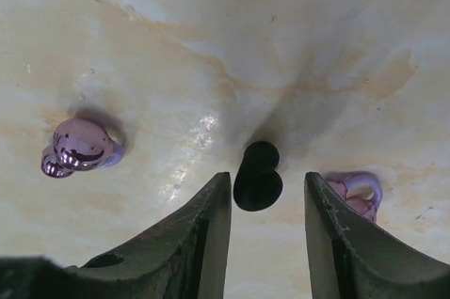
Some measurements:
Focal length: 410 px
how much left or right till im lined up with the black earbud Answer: Left 0.4 cm
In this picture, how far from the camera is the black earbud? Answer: 14.8 cm
